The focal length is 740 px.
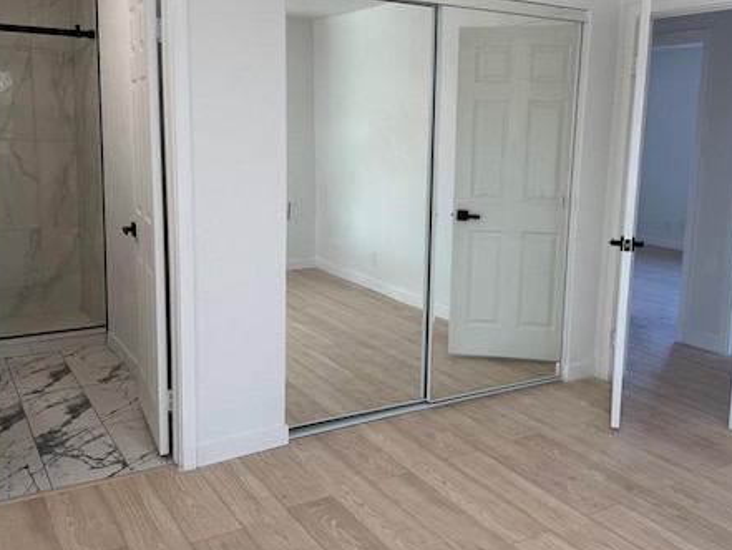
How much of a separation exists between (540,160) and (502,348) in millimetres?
1085

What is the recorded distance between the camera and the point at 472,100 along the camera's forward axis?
3784 mm

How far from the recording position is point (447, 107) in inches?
145

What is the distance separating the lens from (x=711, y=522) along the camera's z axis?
8.97 ft

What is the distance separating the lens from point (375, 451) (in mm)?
3333

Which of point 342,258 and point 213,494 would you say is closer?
point 213,494

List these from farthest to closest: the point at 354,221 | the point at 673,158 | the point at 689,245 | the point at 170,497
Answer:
1. the point at 673,158
2. the point at 689,245
3. the point at 354,221
4. the point at 170,497

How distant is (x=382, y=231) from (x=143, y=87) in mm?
1365

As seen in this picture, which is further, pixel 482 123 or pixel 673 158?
pixel 673 158

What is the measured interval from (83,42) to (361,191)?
2.49 meters

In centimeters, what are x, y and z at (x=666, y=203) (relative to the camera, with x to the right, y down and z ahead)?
(395, -94, 945)

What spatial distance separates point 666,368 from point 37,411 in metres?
3.61

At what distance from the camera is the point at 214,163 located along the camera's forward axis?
298 centimetres

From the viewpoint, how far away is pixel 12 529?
106 inches

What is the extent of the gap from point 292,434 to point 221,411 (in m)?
0.41

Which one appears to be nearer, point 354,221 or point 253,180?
point 253,180

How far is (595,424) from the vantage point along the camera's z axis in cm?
364

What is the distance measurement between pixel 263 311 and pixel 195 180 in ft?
2.12

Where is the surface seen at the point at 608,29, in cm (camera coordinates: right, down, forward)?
(133, -134, 392)

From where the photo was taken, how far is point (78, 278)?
18.2 feet

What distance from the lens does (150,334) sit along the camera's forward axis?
337 cm

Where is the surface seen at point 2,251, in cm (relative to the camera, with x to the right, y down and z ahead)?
(-256, -17, 535)

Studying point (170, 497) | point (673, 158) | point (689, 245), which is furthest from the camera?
point (673, 158)
